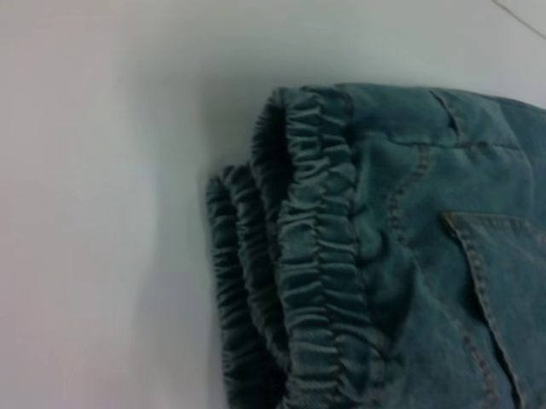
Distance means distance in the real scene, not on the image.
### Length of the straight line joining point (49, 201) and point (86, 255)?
Somewhere around 0.023 metres.

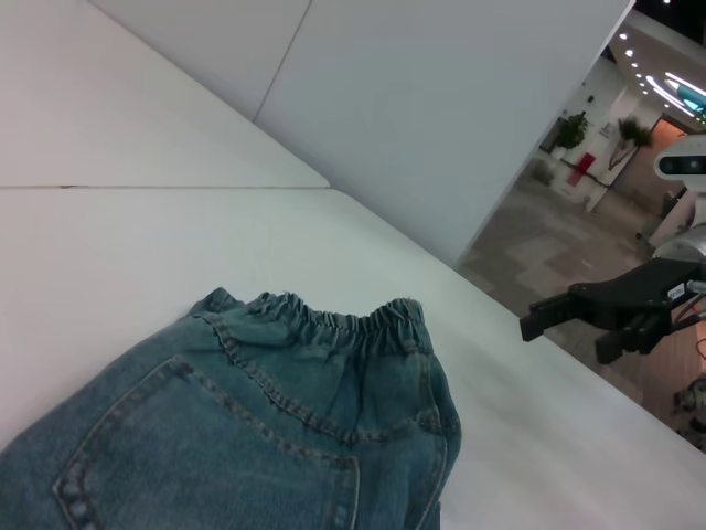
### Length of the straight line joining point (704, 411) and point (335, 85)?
Somewhere around 1.599 metres.

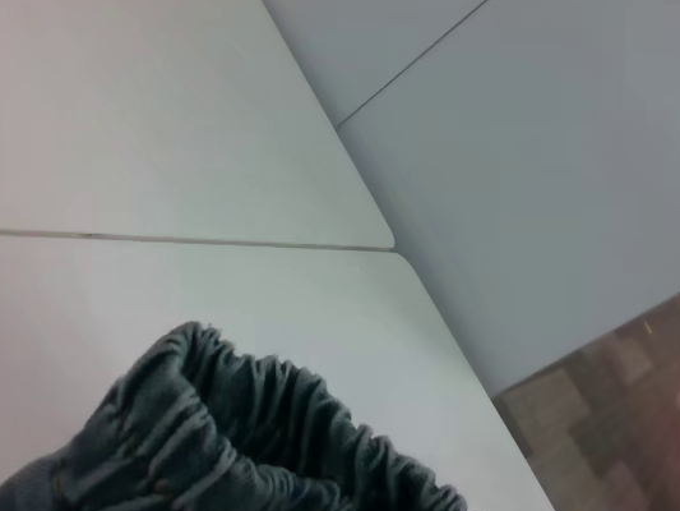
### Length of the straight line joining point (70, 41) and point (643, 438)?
Somewhere around 3.109 metres.

